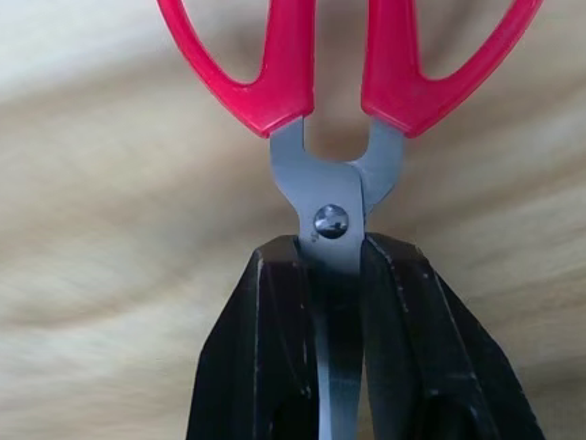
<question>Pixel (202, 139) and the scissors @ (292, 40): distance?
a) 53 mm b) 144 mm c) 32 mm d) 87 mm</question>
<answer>a</answer>
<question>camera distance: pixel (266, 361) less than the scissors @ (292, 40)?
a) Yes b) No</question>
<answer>a</answer>
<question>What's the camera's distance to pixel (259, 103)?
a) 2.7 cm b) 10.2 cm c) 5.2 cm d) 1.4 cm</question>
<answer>b</answer>
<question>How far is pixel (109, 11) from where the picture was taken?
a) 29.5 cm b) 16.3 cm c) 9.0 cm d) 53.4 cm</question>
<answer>b</answer>
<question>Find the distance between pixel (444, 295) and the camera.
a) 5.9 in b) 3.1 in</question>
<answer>b</answer>
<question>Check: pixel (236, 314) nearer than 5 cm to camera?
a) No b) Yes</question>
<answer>a</answer>
